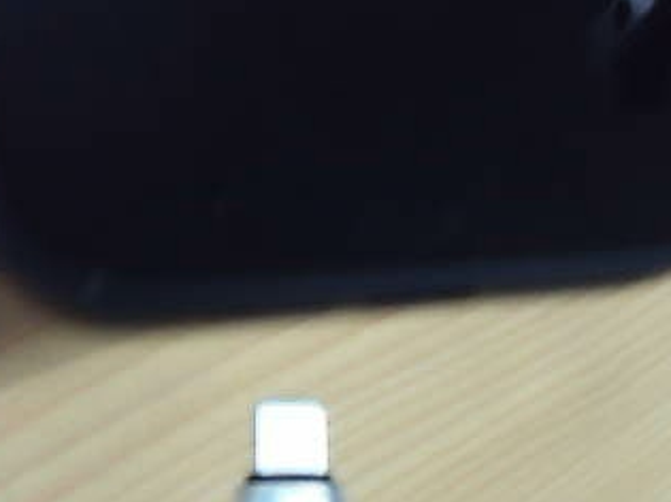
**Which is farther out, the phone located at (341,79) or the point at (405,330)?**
point at (405,330)

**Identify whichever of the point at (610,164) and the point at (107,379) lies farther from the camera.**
point at (107,379)

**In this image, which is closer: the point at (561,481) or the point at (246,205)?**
point at (246,205)

